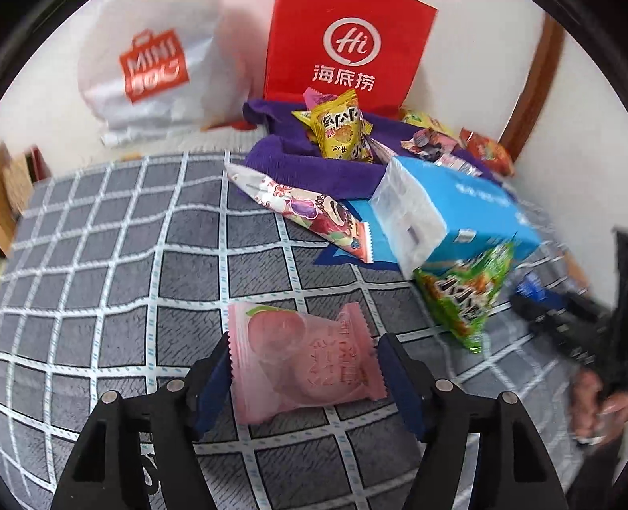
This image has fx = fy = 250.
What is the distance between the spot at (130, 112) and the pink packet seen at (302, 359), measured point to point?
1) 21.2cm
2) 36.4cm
2
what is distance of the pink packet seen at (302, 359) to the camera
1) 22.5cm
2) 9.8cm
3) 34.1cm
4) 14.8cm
2
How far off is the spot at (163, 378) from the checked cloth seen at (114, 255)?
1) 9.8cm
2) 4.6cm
1
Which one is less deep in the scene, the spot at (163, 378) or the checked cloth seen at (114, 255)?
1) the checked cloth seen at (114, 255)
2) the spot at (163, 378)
2
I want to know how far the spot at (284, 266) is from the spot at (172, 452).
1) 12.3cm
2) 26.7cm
1
